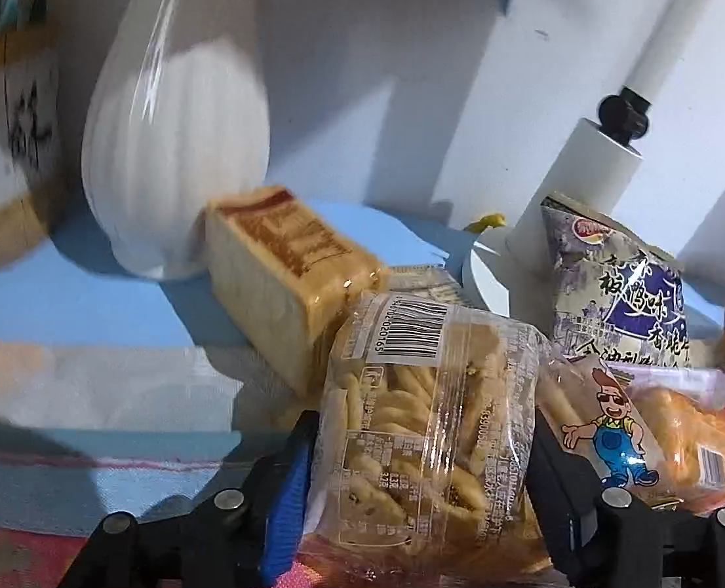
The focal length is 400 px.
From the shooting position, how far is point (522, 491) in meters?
0.080

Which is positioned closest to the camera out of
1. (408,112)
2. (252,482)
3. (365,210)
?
(252,482)

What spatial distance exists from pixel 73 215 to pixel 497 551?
26.2 centimetres

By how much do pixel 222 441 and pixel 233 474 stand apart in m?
0.013

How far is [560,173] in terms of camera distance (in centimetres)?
20.6

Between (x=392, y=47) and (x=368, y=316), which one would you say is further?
(x=392, y=47)

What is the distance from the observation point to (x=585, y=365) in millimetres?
128

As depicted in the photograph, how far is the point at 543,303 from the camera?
0.213m

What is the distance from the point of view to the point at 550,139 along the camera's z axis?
249 millimetres

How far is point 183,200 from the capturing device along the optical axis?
14.3 cm

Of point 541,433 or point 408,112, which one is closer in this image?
point 541,433

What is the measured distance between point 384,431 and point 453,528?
28 millimetres

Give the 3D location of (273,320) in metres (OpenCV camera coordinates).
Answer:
(-0.032, 0.009, 0.139)

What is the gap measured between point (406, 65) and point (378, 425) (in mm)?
203

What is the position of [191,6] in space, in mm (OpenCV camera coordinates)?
(-64, -101, 106)

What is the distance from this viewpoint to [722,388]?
199mm

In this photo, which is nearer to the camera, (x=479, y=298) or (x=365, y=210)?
(x=479, y=298)

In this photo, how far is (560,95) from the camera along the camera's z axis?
0.737 feet

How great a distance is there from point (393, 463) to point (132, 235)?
13.9cm

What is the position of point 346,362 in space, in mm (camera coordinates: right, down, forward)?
(-4, 18, 105)

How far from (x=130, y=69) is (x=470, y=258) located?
19.9 cm

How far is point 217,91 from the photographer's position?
0.128 metres

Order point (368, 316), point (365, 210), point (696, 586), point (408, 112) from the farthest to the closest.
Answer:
point (365, 210) → point (408, 112) → point (368, 316) → point (696, 586)
